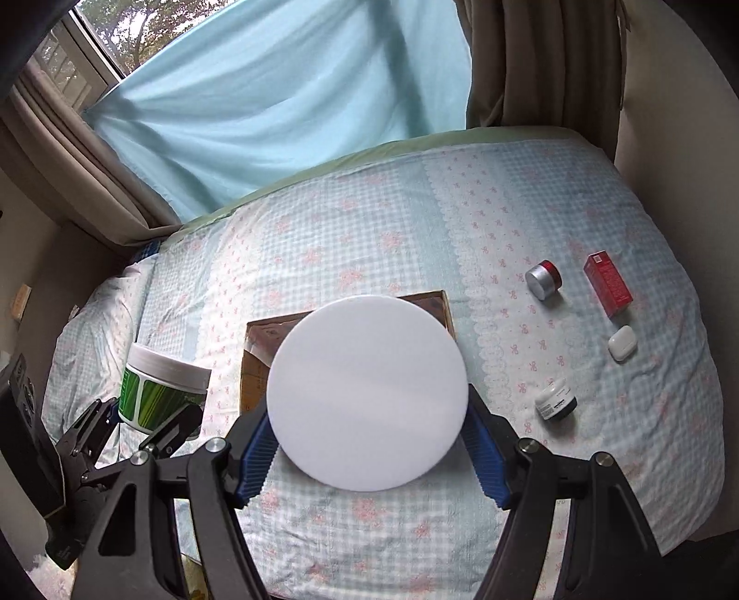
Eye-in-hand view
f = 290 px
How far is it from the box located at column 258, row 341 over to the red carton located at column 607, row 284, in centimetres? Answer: 55.5
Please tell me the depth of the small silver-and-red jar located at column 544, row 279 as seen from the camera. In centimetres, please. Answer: 34.5
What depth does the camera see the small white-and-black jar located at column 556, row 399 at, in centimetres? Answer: 28.6
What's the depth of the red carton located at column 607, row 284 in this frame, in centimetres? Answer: 30.9
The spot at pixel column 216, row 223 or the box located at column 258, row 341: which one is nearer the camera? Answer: box located at column 258, row 341
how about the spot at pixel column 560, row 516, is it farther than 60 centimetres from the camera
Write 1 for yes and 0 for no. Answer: 0
